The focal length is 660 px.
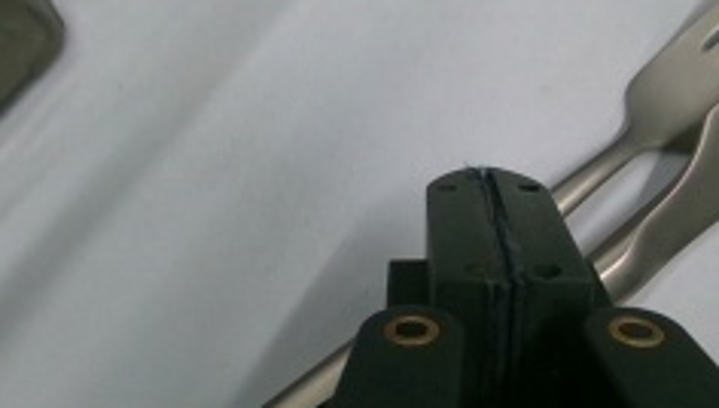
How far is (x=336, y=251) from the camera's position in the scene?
0.127 meters

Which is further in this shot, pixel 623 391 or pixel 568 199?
pixel 568 199

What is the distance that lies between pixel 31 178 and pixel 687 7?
5.84 inches

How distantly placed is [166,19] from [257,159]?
0.041m

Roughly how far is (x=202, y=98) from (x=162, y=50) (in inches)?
0.62

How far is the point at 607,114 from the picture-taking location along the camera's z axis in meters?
0.138

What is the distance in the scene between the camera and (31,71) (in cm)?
14.2

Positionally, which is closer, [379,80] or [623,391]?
[623,391]

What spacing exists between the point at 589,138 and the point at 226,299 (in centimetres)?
8.0

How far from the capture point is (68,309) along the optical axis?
0.125 m

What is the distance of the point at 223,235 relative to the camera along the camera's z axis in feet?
0.425

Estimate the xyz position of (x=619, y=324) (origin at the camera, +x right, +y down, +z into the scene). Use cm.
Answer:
(2.8, 1.3, 6.8)

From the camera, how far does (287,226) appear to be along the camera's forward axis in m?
0.130

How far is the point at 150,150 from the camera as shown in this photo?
0.450 feet

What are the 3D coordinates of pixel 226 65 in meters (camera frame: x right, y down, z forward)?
(-0.028, -0.030, 0.144)

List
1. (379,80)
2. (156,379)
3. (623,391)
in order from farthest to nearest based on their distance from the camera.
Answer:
(379,80) > (156,379) > (623,391)

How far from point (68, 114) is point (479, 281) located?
0.336ft

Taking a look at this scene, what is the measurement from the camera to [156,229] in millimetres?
130

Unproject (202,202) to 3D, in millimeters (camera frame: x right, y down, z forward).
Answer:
(-30, 0, 132)

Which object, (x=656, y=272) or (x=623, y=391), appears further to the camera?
(x=656, y=272)

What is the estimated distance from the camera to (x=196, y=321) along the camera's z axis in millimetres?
123

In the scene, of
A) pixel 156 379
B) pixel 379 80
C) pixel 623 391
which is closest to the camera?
pixel 623 391

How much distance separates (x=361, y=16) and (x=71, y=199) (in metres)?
0.071
